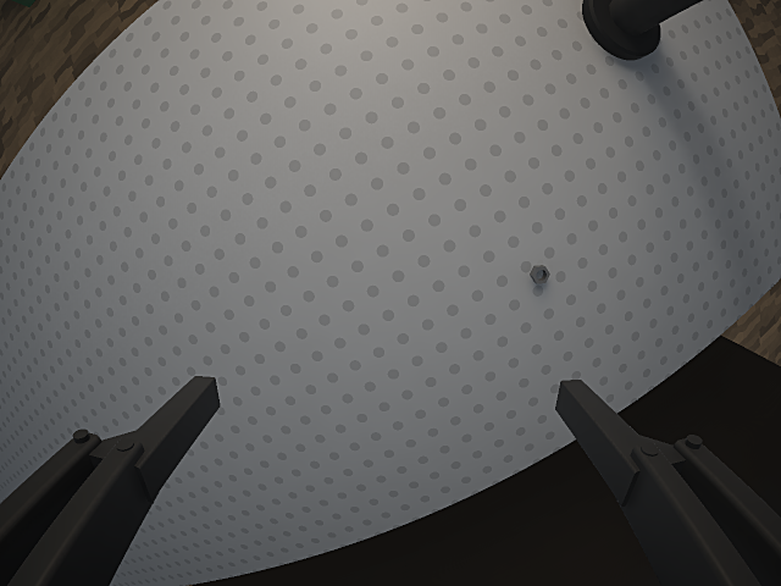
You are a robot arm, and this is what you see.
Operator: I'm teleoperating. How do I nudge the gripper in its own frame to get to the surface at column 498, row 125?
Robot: 10.0 centimetres to the right, 12.7 centimetres up, 25.2 centimetres forward
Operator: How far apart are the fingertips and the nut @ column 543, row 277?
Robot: 28.7 centimetres
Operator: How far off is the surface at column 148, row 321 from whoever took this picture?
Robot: 37.6 centimetres
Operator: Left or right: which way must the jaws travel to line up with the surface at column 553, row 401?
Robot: right
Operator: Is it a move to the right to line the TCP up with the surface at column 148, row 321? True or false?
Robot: false
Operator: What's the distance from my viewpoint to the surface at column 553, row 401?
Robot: 39.5 centimetres
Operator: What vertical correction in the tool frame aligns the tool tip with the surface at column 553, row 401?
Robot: 15.0 centimetres down
